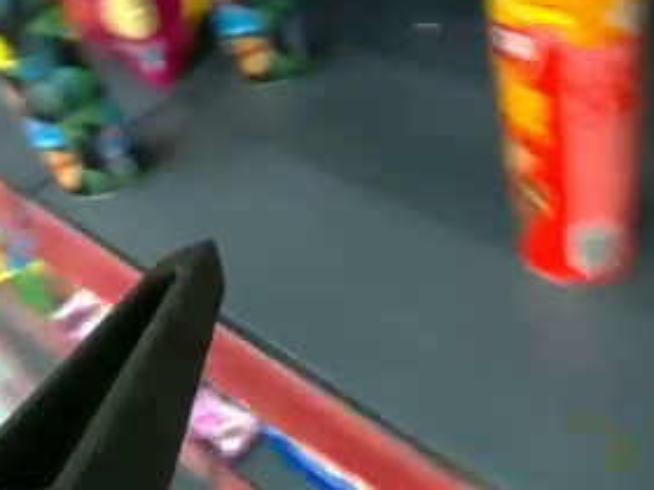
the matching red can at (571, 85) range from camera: 356 millimetres
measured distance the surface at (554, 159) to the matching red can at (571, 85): 47 millimetres
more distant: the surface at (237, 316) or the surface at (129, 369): the surface at (237, 316)
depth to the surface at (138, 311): 107 millimetres
